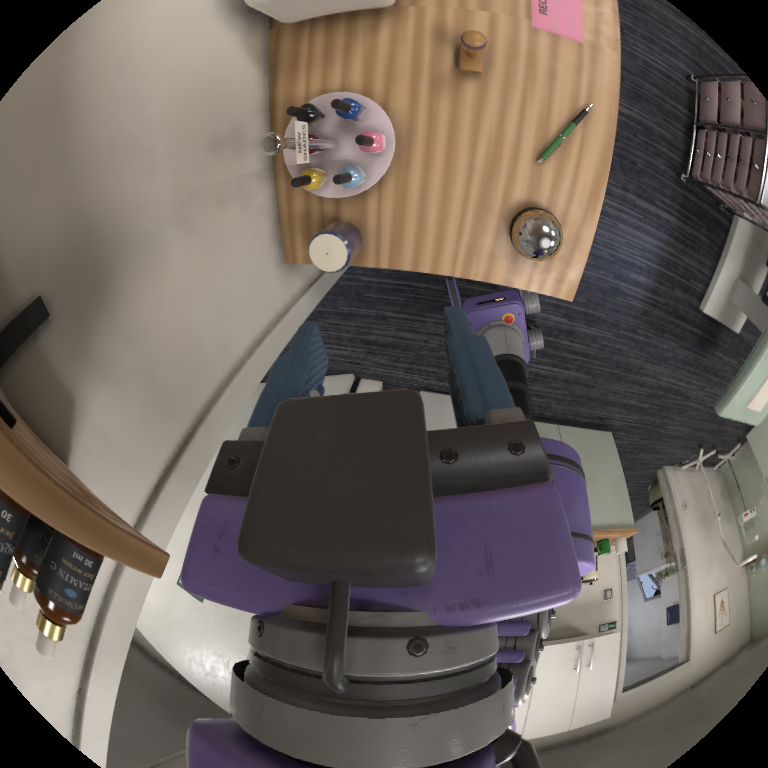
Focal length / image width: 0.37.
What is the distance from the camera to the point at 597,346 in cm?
133.0

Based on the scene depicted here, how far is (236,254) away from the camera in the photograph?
0.34 m

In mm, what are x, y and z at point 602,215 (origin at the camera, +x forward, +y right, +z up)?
(869, 983, 758)

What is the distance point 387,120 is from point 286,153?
0.16 m

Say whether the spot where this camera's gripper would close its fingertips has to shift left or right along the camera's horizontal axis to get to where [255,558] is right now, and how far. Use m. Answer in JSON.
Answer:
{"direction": "left", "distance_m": 0.019}

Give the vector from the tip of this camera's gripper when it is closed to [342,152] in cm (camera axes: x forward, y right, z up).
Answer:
(15.2, -5.7, 29.7)

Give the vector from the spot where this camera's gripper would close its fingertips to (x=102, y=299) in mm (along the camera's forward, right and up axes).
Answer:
(5, -251, 48)

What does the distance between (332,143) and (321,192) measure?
0.278 ft

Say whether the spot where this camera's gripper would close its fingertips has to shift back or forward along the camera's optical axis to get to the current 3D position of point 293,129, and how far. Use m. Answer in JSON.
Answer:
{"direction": "forward", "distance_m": 0.130}

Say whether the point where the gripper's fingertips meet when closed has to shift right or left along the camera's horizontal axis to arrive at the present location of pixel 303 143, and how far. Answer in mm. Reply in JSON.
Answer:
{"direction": "left", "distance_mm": 84}

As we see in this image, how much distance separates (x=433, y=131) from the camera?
28.2 centimetres

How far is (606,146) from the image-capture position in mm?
217

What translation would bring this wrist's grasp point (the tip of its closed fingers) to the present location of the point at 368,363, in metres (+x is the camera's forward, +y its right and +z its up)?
(1.650, -0.097, 0.102)

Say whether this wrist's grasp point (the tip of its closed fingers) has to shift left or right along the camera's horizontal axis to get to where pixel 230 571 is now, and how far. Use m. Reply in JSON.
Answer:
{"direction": "left", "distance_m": 0.035}

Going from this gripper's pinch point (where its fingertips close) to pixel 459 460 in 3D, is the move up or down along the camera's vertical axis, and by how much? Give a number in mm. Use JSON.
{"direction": "down", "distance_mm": 46}

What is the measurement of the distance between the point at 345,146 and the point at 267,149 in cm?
17.3

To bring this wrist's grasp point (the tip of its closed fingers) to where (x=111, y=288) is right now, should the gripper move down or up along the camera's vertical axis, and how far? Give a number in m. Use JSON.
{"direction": "up", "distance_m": 0.060}

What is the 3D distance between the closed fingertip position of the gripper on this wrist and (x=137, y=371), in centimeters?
26.1

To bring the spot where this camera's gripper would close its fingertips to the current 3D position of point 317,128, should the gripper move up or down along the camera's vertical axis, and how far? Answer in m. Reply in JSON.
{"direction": "up", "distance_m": 0.333}

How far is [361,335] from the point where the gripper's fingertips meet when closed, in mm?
1535
